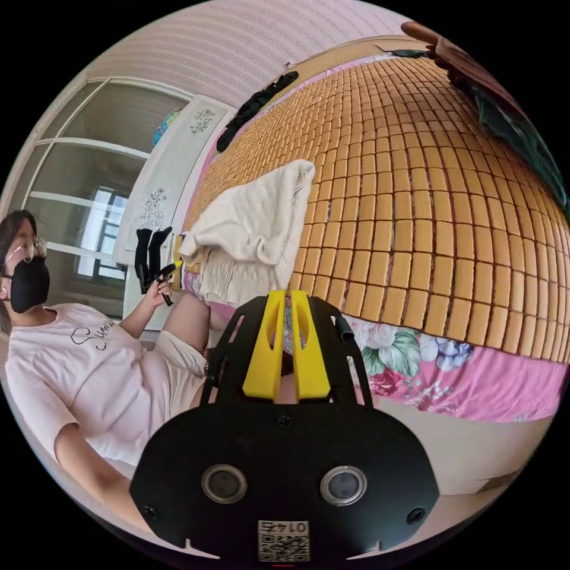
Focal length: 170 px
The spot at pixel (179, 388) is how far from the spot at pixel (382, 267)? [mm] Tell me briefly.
Close to 495 mm.

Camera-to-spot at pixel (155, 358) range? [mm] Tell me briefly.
Estimated at 359 mm.

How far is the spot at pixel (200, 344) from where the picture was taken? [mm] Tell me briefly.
Around 556 mm.

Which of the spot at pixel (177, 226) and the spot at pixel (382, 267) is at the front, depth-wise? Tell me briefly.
The spot at pixel (382, 267) is the nearer one.

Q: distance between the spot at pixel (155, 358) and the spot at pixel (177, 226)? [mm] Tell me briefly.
1126 mm

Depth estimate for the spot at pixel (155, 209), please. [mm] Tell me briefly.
It's about 969 mm away.

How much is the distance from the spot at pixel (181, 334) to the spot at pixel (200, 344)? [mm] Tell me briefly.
Just about 84 mm.

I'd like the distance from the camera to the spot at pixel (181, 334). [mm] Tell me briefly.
Close to 506 mm.

